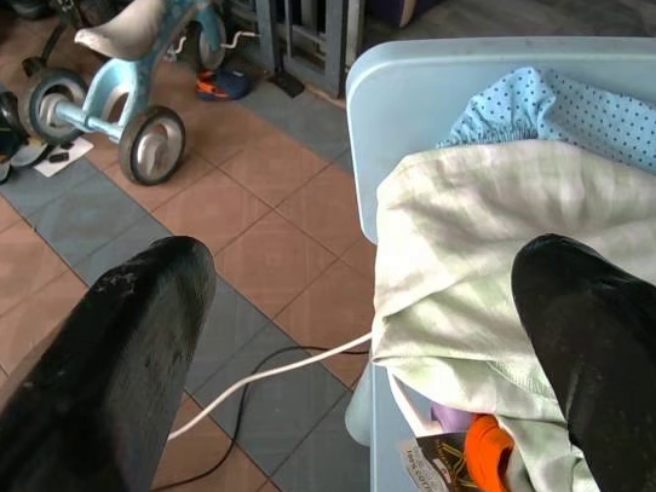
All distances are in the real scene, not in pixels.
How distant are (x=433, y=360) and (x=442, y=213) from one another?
9.0 cm

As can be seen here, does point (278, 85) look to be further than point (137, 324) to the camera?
Yes

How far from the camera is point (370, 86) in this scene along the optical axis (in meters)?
0.340

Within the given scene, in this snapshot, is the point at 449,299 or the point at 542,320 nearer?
the point at 542,320

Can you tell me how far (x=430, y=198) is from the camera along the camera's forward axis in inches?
11.32

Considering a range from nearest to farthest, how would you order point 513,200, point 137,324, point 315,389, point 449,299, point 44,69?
1. point 137,324
2. point 449,299
3. point 513,200
4. point 315,389
5. point 44,69

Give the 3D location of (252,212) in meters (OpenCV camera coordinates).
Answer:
(-0.161, -0.073, 1.058)

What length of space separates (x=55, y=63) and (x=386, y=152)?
4.070ft

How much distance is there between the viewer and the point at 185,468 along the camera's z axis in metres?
0.811

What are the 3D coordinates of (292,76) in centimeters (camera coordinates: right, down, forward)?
(-9.2, -44.2, 127.2)

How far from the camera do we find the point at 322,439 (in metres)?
0.834

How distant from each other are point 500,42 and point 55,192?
103.2 centimetres

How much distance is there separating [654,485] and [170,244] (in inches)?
3.28

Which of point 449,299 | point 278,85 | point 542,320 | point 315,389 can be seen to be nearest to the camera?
point 542,320

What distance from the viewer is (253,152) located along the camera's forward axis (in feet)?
3.746

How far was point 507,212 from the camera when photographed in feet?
0.904

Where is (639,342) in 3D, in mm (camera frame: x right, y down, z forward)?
(41, 13, 63)

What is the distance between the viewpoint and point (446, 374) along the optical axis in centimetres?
22.1

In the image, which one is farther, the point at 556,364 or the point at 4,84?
the point at 4,84

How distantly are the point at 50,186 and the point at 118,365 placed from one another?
1.188 metres

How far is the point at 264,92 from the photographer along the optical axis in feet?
4.114

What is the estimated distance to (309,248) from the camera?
1.014m

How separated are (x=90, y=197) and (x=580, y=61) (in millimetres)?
1014
